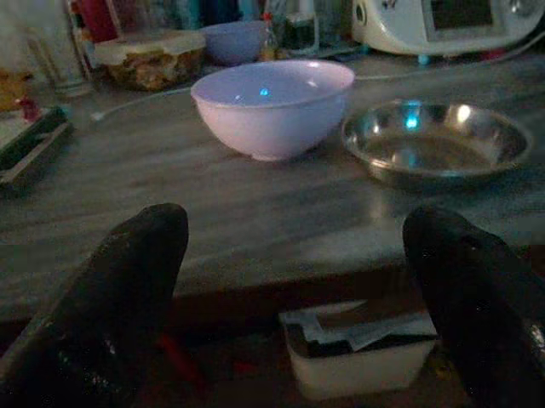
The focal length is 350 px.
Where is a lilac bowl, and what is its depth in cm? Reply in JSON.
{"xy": [272, 104], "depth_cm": 23.3}
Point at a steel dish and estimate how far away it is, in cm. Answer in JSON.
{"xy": [436, 143], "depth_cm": 29.1}
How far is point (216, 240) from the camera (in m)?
0.223
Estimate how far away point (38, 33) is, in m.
0.509
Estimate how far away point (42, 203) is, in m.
0.276
